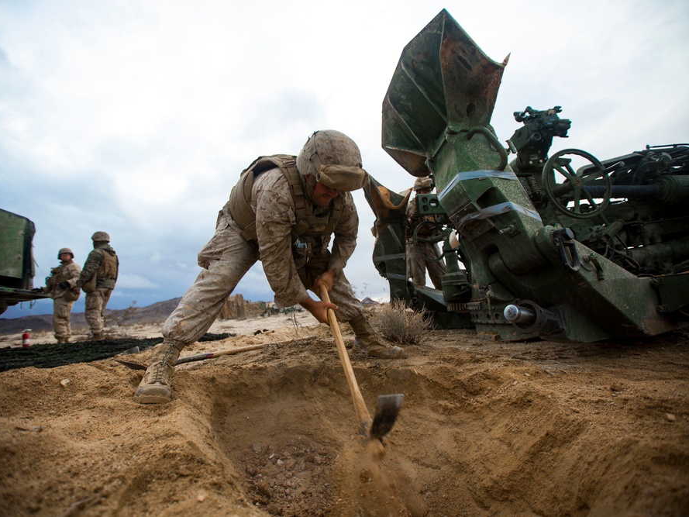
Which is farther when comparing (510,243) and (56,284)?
(56,284)

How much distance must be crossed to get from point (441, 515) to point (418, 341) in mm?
2215

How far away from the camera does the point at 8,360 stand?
4249 mm

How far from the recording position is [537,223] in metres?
2.79

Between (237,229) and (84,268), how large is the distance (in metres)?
5.59

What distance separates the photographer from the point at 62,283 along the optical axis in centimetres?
666

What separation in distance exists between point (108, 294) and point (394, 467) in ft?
23.8

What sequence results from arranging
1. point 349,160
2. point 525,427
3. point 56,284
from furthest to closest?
1. point 56,284
2. point 349,160
3. point 525,427

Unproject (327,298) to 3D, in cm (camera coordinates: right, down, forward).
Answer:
(-13, 31, 273)

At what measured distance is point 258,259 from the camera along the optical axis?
2819mm

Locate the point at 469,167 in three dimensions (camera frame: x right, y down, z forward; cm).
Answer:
(102, -74, 296)

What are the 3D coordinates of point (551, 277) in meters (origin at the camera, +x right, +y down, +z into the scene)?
(1.50, 0.14, 2.64)

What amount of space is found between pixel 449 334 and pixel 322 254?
2.02m

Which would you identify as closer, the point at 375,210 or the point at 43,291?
the point at 375,210

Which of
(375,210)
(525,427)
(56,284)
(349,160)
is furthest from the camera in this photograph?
(56,284)

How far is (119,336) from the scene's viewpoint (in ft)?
26.1

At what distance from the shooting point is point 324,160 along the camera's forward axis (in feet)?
7.51

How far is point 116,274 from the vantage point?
7121mm

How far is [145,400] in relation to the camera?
1964 millimetres

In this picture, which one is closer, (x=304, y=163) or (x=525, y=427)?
(x=525, y=427)

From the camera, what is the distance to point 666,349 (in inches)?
98.6

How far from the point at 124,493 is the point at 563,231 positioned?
262 cm

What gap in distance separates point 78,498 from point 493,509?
152 centimetres
